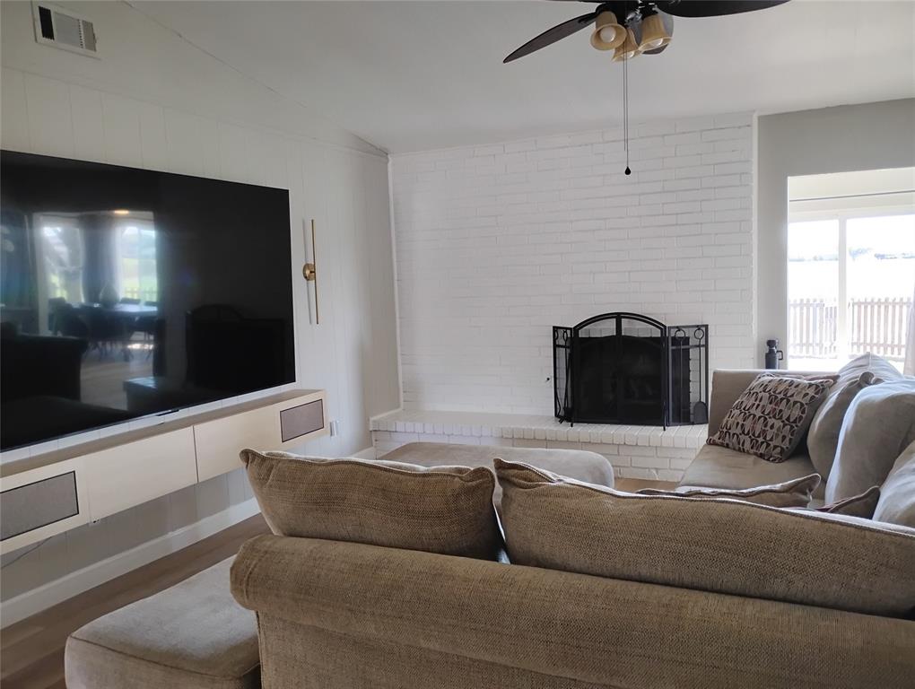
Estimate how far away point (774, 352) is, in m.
4.694
